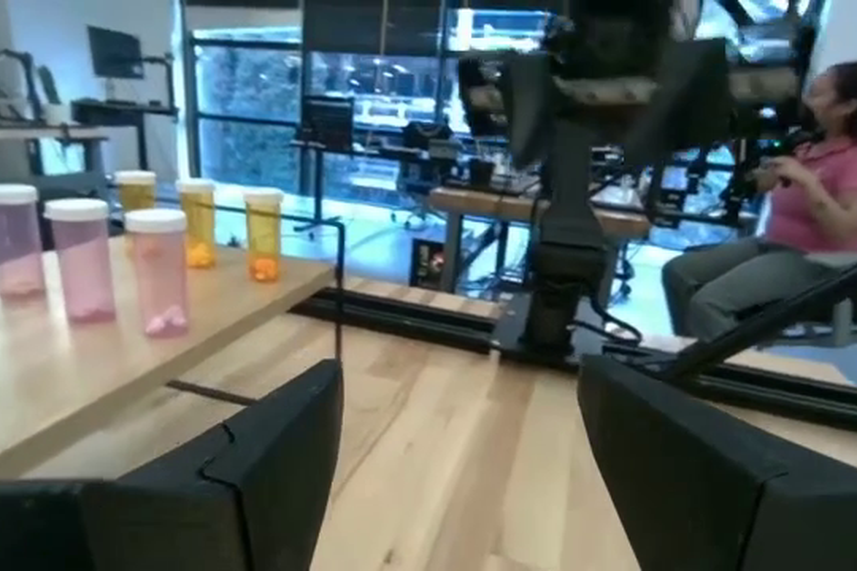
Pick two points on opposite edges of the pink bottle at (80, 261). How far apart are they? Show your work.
Actual span ~ 6.4 cm
Edge pixels: (76, 198), (84, 321)
Span in the image = sqrt((84 - 76)**2 + (321 - 198)**2) = 123 px
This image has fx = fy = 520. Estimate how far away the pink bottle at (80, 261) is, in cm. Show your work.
Depth = focal length * actual span / span in the image = 520 * 6.4 / 123 = 27.1 cm
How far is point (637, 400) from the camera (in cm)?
8.3
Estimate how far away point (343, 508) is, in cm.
35.9
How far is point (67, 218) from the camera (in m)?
0.249
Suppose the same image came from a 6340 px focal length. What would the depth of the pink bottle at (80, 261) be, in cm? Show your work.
Depth = focal length * actual span / span in the image = 6340 * 6.4 / 123 = 329.9 cm
